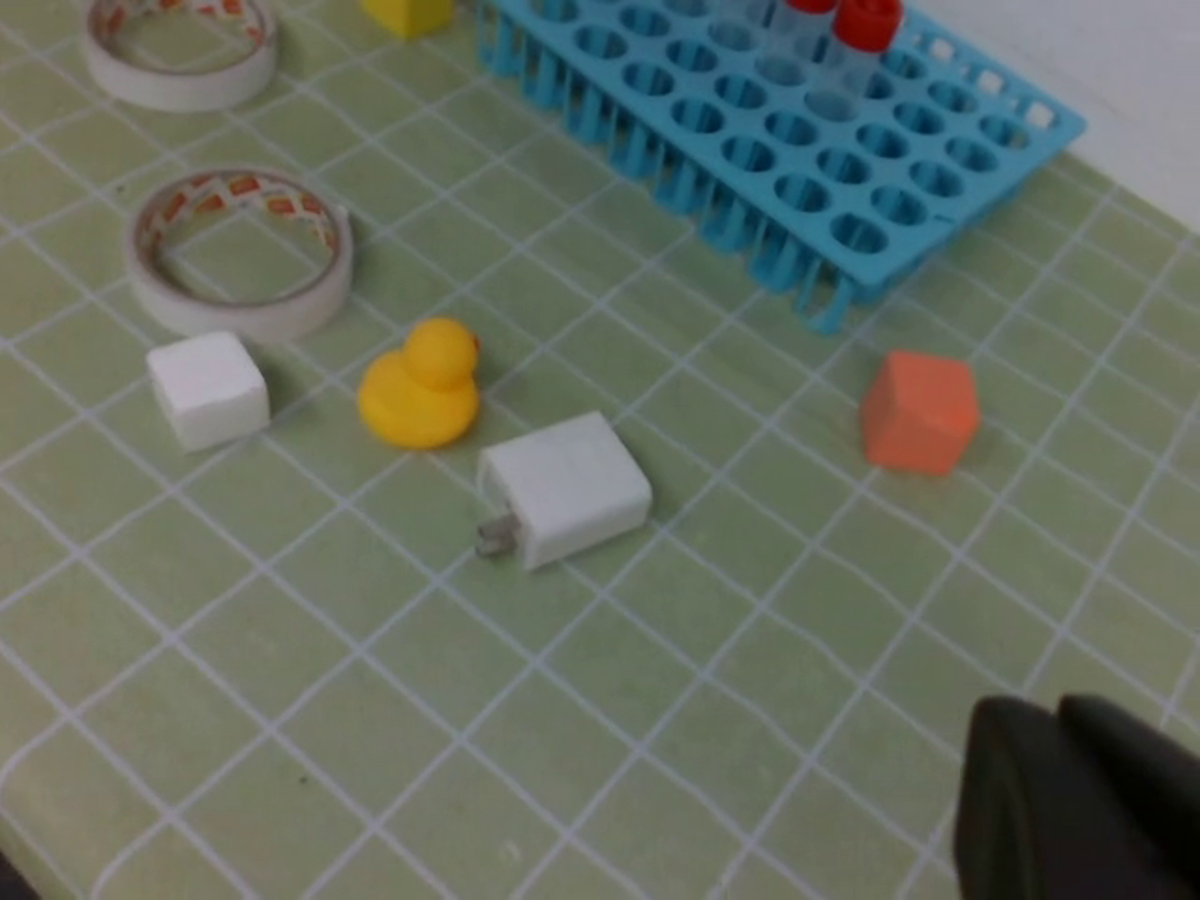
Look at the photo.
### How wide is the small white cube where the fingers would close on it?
3.8 centimeters.

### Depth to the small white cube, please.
42.7 centimeters.

